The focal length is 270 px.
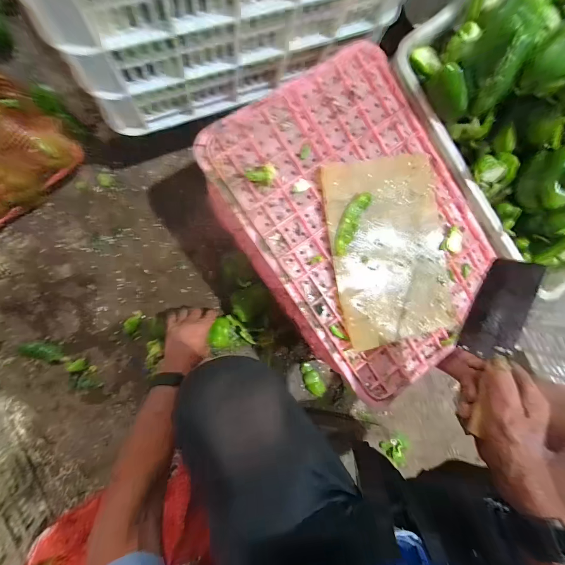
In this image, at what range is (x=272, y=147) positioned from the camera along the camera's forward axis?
41.4 centimetres

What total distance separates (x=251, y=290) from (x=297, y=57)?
457 mm

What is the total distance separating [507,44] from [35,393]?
40.09 inches

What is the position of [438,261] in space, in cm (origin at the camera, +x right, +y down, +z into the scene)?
(26.2, -3.5, 45.8)

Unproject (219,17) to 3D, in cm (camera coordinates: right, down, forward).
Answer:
(-7.7, -32.4, 33.3)

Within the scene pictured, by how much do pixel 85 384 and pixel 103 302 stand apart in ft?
0.629

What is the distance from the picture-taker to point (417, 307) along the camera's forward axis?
1.487 feet

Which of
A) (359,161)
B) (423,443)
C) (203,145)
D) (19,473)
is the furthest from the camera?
(423,443)

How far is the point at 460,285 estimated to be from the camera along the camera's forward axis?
47.4 cm

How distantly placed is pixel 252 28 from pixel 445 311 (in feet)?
1.665

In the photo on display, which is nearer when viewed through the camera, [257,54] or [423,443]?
[257,54]

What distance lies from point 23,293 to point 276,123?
2.067 ft

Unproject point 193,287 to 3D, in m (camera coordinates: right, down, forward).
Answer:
(-0.215, 0.012, 0.660)

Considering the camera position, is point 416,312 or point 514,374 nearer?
point 514,374

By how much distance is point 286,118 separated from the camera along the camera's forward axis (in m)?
0.413

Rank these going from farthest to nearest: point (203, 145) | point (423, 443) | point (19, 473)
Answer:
point (423, 443) > point (19, 473) > point (203, 145)

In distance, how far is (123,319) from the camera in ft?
2.034

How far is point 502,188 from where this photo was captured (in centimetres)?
45.6

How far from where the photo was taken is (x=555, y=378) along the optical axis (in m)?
0.756

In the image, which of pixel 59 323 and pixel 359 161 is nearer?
pixel 359 161

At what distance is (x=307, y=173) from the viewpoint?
41.9 cm

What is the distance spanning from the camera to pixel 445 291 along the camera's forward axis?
18.21 inches

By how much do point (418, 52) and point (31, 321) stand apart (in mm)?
895
